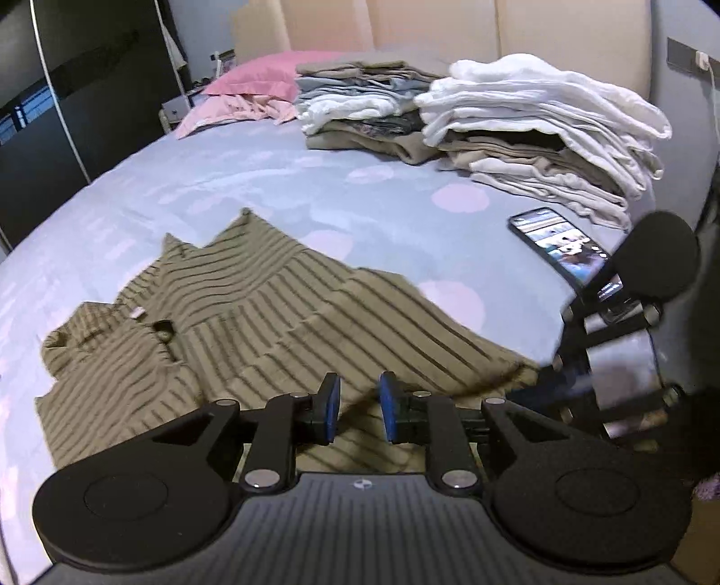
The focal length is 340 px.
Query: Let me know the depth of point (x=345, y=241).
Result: 35.2 cm.
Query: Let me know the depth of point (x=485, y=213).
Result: 35.1 cm.
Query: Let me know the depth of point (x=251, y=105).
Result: 92.6 cm.
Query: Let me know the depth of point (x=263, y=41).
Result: 120.3 cm.
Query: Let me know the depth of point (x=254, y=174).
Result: 55.3 cm.
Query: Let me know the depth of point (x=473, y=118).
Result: 35.5 cm.
